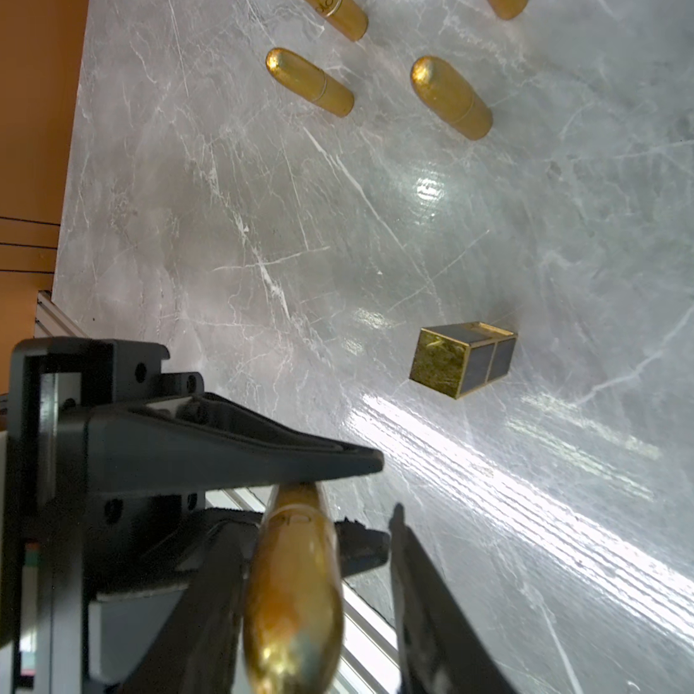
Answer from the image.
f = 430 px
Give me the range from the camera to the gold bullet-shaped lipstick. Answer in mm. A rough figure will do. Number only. 77
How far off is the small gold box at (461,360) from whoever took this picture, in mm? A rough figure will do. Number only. 174
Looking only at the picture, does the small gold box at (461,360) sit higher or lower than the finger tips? higher
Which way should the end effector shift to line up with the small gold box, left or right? right
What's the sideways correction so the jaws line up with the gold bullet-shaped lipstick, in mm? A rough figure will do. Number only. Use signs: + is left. +5
